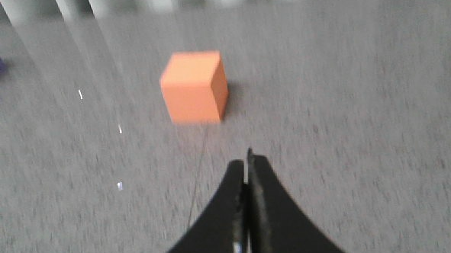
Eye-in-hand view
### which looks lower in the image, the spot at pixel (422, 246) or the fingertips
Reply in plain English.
The spot at pixel (422, 246) is lower in the image.

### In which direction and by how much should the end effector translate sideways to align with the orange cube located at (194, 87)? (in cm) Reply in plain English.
5.7 centimetres left to line up with the orange cube located at (194, 87).

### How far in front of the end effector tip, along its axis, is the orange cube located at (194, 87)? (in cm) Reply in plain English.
Approx. 28.9 centimetres.

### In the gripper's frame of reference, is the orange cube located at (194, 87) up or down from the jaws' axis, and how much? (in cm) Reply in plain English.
In the end effector's frame, the vertical correction needed to align with the orange cube located at (194, 87) is 7.9 centimetres down.

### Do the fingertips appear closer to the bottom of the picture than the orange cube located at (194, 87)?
Yes.

